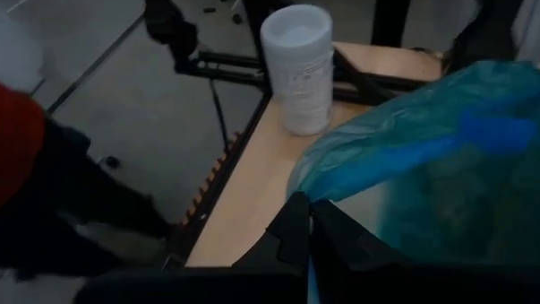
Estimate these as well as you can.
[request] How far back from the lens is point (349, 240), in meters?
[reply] 0.065m.
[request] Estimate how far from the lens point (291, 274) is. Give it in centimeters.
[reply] 3.4cm.
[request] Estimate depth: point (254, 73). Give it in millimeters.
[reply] 726mm.
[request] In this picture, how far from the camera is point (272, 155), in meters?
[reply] 0.586m.
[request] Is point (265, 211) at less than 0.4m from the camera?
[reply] No.
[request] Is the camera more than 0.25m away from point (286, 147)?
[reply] Yes.
